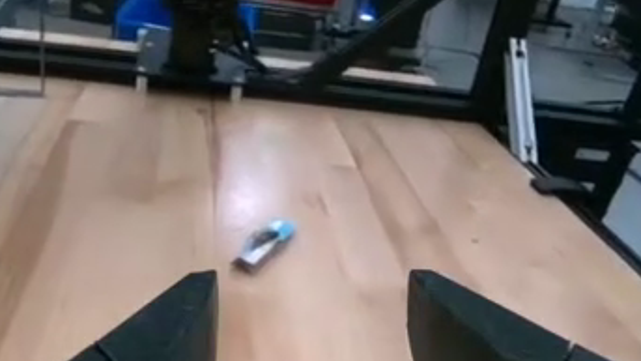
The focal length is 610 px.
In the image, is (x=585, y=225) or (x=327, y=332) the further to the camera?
(x=585, y=225)

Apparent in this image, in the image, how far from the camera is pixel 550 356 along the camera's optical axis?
74mm

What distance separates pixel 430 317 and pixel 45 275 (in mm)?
318

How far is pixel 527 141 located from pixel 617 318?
0.293 meters

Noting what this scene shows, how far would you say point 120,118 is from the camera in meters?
0.587

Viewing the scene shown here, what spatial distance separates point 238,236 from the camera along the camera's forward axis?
43.2 cm

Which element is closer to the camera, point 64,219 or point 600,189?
point 64,219

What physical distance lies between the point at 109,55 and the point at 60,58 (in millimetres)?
62

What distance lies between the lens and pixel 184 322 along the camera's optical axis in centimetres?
8.1

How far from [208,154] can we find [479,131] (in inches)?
13.53

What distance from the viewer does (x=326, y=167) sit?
0.567m

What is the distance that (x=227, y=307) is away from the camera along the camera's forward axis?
1.177ft

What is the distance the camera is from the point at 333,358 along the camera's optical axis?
33.6cm

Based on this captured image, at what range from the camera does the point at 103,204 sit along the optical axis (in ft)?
1.439

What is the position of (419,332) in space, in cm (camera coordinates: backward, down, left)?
(-10.1, 2.5, -1.6)

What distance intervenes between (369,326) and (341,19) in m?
3.405

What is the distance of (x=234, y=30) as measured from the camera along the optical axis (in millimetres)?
704

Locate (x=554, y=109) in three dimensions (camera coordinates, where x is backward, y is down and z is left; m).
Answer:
(-0.810, -0.091, -0.296)

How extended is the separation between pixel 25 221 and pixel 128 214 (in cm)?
7.1

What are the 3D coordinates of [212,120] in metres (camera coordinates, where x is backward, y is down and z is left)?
(-0.621, -0.062, 0.113)

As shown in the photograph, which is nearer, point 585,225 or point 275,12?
point 585,225

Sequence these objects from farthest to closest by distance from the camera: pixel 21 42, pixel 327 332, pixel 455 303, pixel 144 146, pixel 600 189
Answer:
pixel 600 189
pixel 21 42
pixel 144 146
pixel 327 332
pixel 455 303

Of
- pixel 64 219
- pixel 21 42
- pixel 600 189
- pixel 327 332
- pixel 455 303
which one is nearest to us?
pixel 455 303
